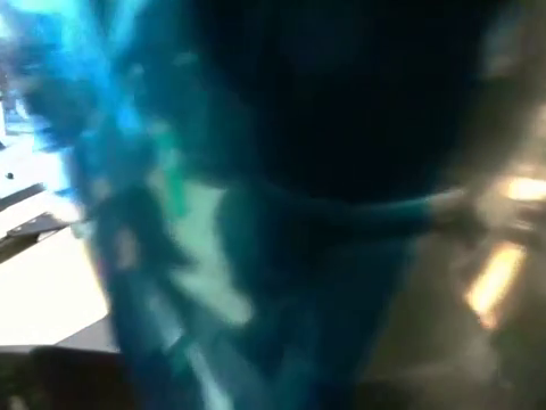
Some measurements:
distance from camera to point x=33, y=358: 0.04 meters.
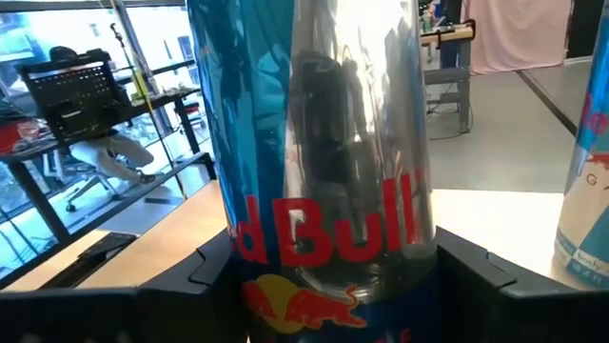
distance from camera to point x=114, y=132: 2.59 meters.
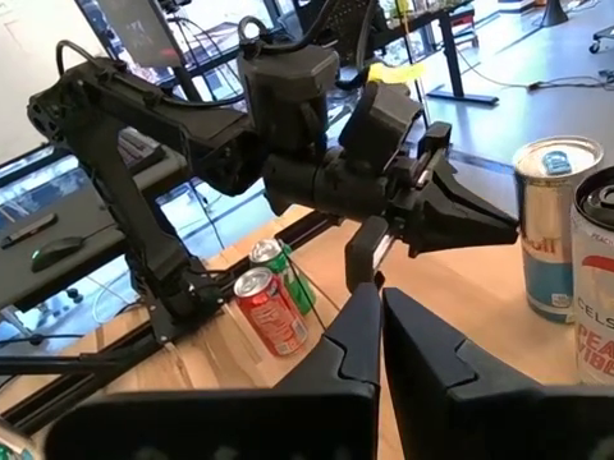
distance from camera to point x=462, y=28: 3.82 meters.
